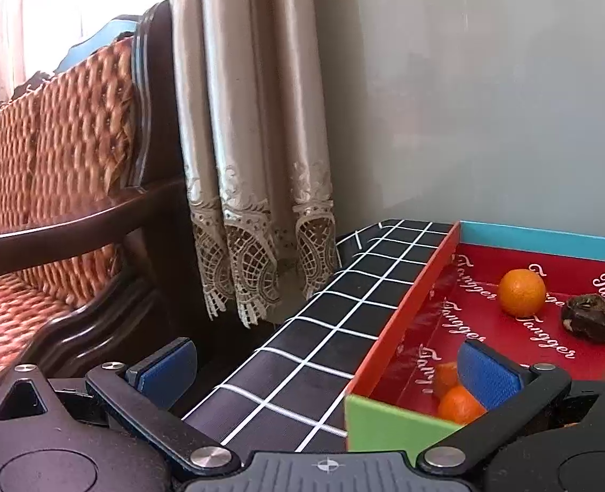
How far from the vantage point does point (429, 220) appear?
1.863 feet

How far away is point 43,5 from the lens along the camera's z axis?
3.646ft

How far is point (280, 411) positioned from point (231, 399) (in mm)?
35

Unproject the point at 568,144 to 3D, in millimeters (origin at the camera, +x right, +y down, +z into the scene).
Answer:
(348, -134, 424)

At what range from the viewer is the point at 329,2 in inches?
20.83

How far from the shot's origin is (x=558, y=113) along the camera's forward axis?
1.374ft

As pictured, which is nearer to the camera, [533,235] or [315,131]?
[533,235]

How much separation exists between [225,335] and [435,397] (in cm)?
48.2

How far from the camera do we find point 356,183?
2.009ft

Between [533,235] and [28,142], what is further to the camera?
[28,142]

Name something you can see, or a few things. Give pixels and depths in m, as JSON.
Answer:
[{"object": "box", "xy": [393, 428], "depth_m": 0.143}]

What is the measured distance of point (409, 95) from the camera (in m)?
0.522

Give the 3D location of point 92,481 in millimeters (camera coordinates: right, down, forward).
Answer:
(-35, 38, 50)

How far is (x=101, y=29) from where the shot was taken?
2.344 feet

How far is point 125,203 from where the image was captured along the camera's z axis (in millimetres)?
531

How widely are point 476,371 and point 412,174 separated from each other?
48.1cm

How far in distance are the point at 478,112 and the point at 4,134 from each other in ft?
4.421

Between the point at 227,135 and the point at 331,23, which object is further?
the point at 331,23
